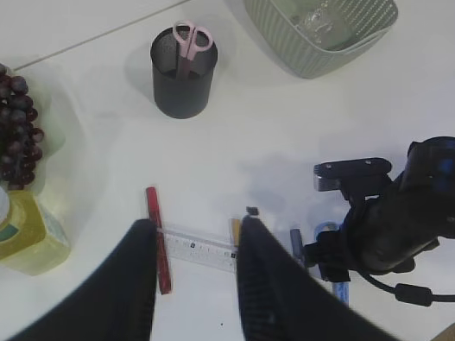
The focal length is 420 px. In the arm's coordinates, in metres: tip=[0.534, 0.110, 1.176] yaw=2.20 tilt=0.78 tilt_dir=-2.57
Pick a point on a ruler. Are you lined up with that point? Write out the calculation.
Ruler: pixel (186, 247)
Where the gripper would land if lowered vertically: (171, 305)
Offset right in the picture ≈ 0.017 m
Offset up in the picture ≈ 0.066 m
Picture right, in the arm's axes = (cos(yaw), sin(yaw)) = (cos(2.20), sin(2.20)) = (-0.589, 0.808)
Picture up, in the arm's axes = (-sin(yaw), cos(yaw)) = (-0.808, -0.589)
Move = offset right · picture right + offset up · picture up = 0.017 · (-0.589, 0.808) + 0.066 · (-0.808, -0.589) = (-0.063, -0.025) m
New position = tip + move = (0.534, 0.110) + (-0.063, -0.025) = (0.471, 0.085) m
Distance to move = √((-0.063)² + (-0.025)²) = 0.068 m
Lined up (within 0.02 m)? 0.068 ≥ 0.02, so no
